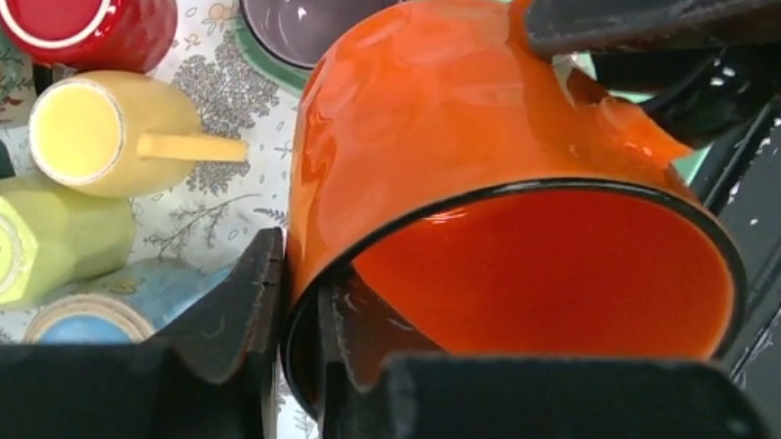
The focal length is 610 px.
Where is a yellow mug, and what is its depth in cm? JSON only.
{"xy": [119, 134], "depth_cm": 31.9}
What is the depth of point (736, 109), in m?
0.095
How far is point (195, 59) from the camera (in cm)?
41.9
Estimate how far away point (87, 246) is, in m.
0.363
